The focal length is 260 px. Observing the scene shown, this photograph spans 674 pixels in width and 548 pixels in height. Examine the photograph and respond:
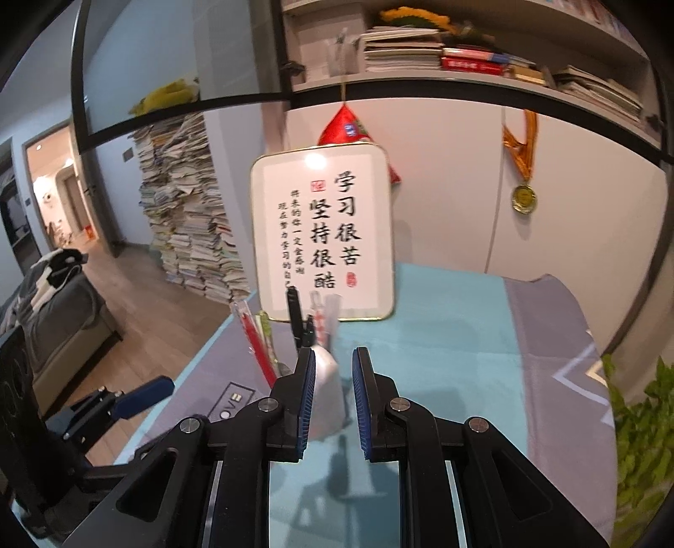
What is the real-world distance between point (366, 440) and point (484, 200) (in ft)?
1.906

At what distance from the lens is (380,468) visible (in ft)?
0.648

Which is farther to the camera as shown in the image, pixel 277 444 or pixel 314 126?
pixel 314 126

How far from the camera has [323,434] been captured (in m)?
0.227

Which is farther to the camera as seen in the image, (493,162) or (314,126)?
(314,126)

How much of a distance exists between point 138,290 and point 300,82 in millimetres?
1781

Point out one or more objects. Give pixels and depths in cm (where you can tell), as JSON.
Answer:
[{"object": "green plant", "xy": [640, 422]}, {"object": "cup", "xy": [324, 392], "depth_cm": 18.3}, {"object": "cloth-covered table", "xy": [442, 329], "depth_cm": 32.7}]

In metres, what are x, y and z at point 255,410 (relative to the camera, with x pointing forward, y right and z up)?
(0.075, -0.026, -0.040)

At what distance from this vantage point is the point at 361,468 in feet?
0.653

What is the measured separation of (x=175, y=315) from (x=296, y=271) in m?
1.238

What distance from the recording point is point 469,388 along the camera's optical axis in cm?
25.0

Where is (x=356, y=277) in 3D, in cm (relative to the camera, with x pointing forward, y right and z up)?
(34.6, 2.8, 1.5)

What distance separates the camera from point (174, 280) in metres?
1.481

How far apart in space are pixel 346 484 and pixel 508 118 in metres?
0.648

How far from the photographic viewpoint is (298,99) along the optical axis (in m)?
0.539

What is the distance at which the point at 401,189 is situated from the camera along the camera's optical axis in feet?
1.839

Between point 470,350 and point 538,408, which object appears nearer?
point 538,408

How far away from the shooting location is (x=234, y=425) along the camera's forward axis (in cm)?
6.7
